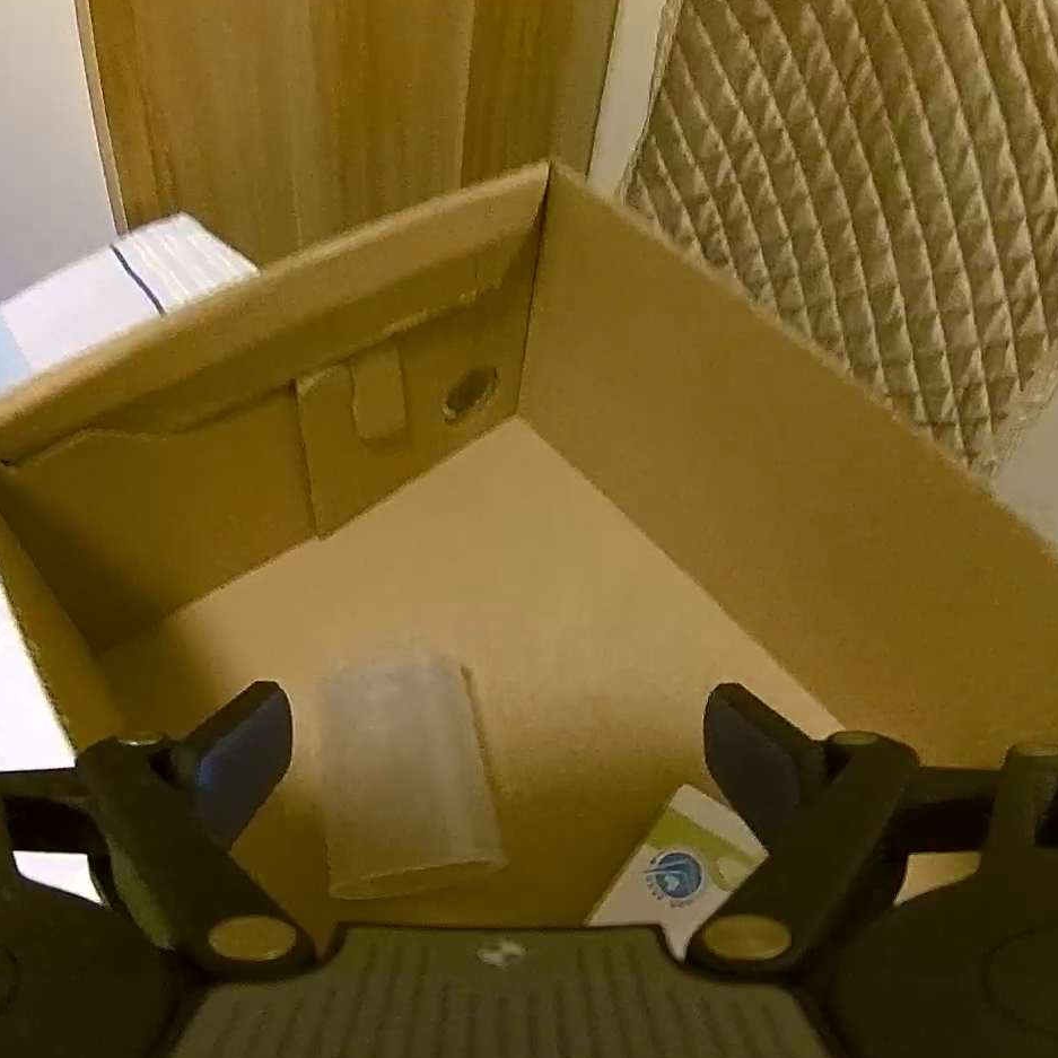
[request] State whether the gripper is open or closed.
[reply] The gripper is open.
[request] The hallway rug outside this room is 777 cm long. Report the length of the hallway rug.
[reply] The hallway rug is 777 cm long.
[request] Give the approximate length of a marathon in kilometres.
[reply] A marathon is about 42.2 kilometres long.
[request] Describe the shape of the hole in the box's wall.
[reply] The hole is round.
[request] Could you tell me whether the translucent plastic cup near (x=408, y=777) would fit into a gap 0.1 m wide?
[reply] yes
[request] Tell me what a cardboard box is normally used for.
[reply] A cardboard box is normally used for storing or shipping things.
